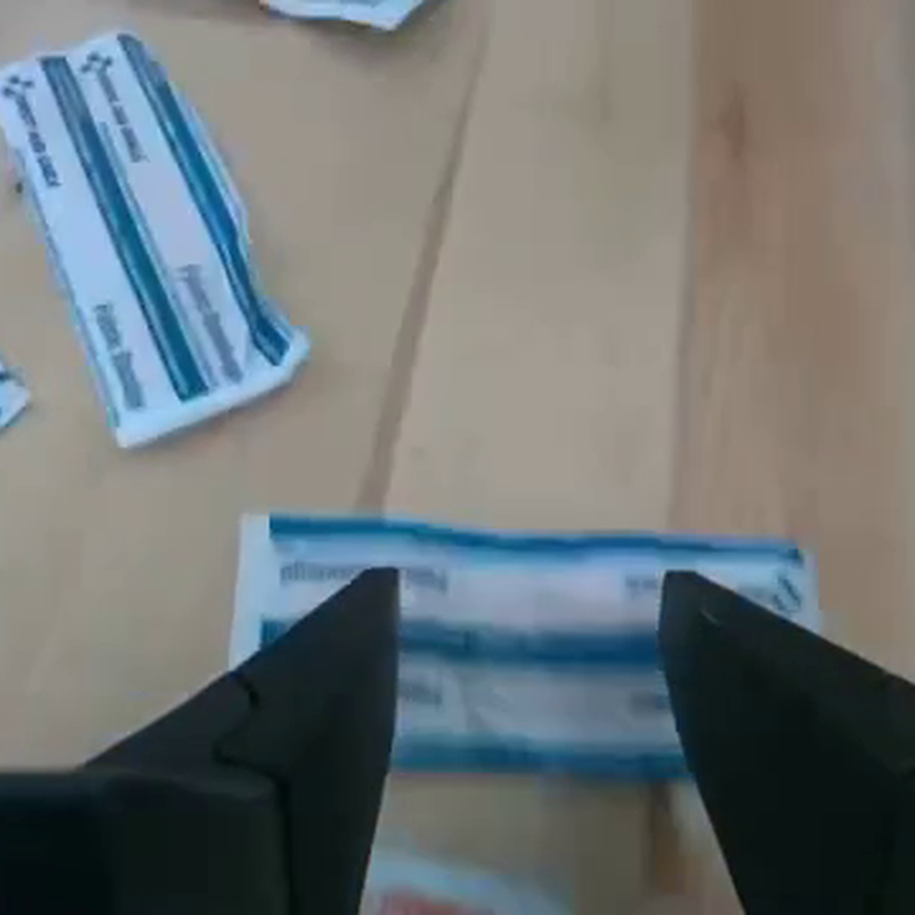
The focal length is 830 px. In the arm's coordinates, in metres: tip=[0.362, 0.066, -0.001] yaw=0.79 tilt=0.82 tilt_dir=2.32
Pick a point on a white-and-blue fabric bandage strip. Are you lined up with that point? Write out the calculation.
White-and-blue fabric bandage strip: pixel (535, 687)
Spot straight below the gripper: (525, 623)
Error right in the picture ≈ 0.001 m
Error up in the picture ≈ -0.008 m
Picture right, in the arm's axes = (cos(yaw), sin(yaw)) = (cos(0.79), sin(0.79)) = (0.704, 0.710)
Picture up, in the arm's axes = (-sin(yaw), cos(yaw)) = (-0.710, 0.704)
Move = error right × picture right + error up × picture up = 0.001 × (0.704, 0.710) + (-0.008) × (-0.710, 0.704) = (0.006, -0.005) m
Target = tip + move = (0.362, 0.066) + (0.006, -0.005) = (0.368, 0.061) m
Length of the move = √(0.006² + (-0.005)²) = 0.008 m
Lined up (within 0.02 m)? 0.008 < 0.02, so yes
